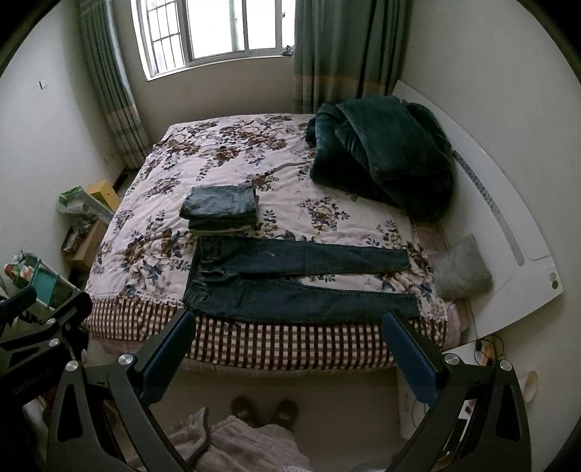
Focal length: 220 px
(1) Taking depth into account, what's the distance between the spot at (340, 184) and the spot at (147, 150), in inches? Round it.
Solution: 82
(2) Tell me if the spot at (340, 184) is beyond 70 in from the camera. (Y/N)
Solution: N
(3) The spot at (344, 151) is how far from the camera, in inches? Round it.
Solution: 40
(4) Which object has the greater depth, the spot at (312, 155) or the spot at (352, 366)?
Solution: spot at (312, 155)
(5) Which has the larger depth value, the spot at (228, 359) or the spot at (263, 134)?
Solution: spot at (263, 134)
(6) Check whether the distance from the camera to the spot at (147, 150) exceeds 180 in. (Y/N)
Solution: N
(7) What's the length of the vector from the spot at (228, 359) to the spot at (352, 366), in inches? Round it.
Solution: 17
